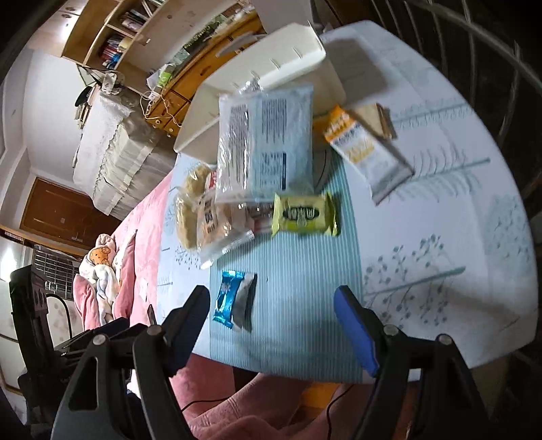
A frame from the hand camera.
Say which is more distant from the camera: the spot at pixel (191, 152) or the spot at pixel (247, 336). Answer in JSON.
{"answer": "spot at pixel (191, 152)"}

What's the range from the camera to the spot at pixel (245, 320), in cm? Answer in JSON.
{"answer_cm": 26.0}

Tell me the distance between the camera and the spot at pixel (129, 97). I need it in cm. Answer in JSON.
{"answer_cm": 105.8}

